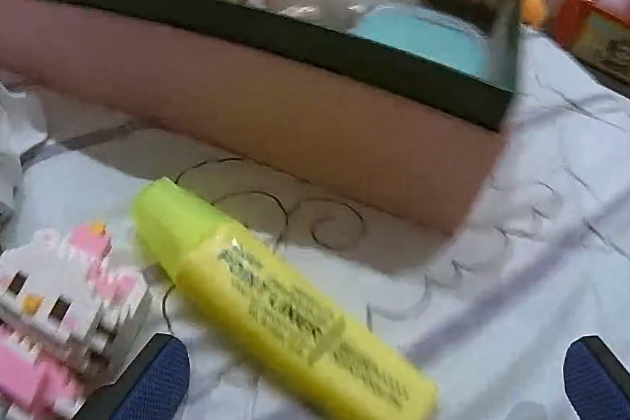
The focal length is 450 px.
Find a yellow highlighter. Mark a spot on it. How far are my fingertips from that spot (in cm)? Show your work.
Where the fingertips would meet: pixel (377, 337), depth ~ 12.9 cm
Yellow highlighter: pixel (319, 352), depth ~ 10.4 cm
Forward = object depth - fingertip depth = 10.4 - 12.9 = -2.5 cm
Right of the fingertips ~ -1.4 cm
Down from the fingertips ~ -0.3 cm
Distance = sqrt(forward**2 + right**2 + down**2) = sqrt((-2.5)**2 + (-1.4)**2 + (-0.3)**2) = 2.9 cm
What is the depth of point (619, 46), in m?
0.932
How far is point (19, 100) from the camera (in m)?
0.133
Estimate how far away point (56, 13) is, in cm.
12.9
